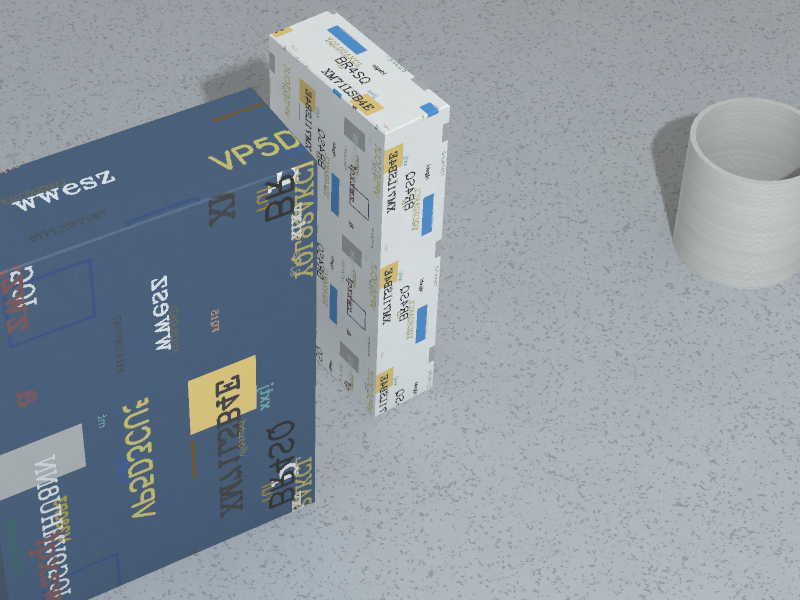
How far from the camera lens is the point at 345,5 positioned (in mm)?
1362

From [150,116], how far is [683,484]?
0.41m

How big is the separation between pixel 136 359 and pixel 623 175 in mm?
425

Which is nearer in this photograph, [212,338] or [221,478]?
[212,338]

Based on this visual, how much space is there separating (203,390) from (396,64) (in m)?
0.18

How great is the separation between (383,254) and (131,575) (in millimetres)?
196

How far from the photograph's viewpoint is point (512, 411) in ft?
3.62

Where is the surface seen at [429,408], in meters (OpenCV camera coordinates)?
(0.015, 0.057, 1.102)

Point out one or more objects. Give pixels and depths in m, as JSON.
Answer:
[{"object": "box", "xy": [368, 203], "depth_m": 1.005}]

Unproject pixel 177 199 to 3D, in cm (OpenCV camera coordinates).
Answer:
(-9.3, -4.2, 87.7)

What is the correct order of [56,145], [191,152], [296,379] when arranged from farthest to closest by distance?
[56,145] → [296,379] → [191,152]

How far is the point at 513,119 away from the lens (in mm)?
1282

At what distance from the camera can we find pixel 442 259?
118.7cm

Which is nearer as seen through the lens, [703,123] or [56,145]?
[703,123]

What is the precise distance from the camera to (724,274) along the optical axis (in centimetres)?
117.3

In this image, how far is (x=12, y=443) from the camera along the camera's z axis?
906mm

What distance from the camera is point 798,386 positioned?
112.3 centimetres

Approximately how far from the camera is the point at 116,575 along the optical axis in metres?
1.00
